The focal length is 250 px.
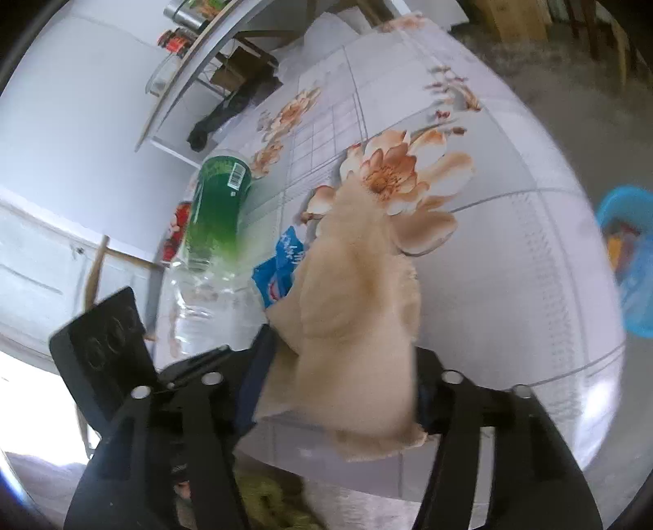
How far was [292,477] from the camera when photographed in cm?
13.1

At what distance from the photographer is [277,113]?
13.11 inches

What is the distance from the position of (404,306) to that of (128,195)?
1630mm

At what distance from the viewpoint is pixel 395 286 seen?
93 mm

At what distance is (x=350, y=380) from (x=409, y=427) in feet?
0.10

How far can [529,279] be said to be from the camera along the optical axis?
0.296 ft

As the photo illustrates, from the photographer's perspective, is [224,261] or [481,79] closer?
[481,79]

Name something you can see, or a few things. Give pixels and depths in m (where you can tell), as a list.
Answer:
- tan paper napkin (359, 326): 0.089 m
- blue bin (628, 261)
- red can (175, 228): 0.285 m
- wrapper (281, 261)

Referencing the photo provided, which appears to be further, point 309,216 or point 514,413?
point 309,216

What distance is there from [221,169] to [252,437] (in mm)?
269

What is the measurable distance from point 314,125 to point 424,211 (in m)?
0.18

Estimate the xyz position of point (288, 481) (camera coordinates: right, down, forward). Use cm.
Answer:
(-3.1, 15.3, 13.0)

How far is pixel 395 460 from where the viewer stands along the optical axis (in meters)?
0.10

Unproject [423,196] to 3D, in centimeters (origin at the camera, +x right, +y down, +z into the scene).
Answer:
(5.4, -4.2, 13.9)

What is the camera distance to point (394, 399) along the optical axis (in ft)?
0.26

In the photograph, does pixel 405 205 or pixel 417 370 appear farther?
pixel 405 205

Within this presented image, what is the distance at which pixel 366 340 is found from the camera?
87 mm

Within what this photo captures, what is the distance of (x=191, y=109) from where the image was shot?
4.179 feet
